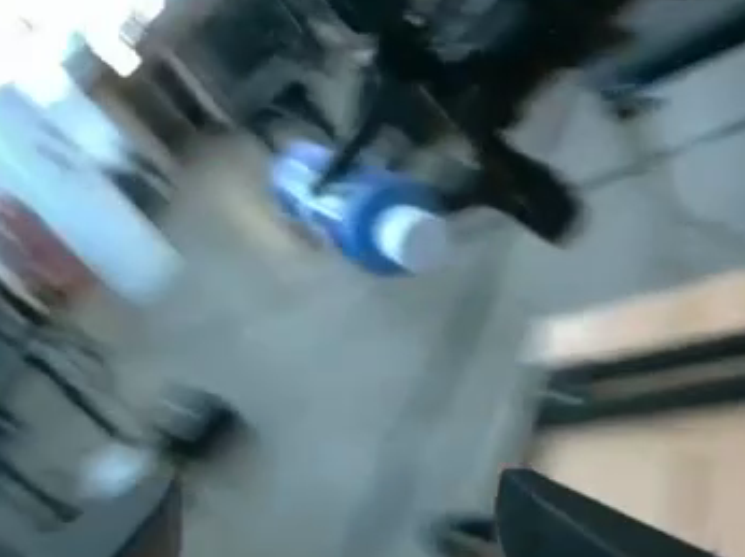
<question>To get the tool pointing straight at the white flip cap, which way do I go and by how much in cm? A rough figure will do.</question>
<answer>right 5 / up 0</answer>
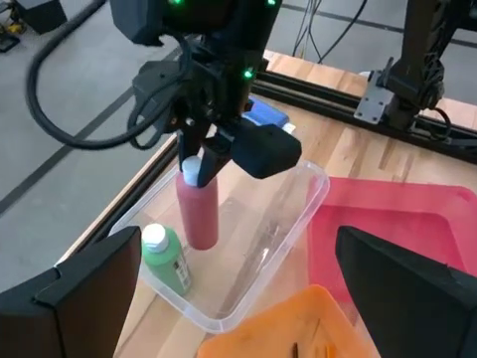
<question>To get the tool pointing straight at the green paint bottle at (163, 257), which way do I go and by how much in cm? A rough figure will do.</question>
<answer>left 7 / down 15</answer>
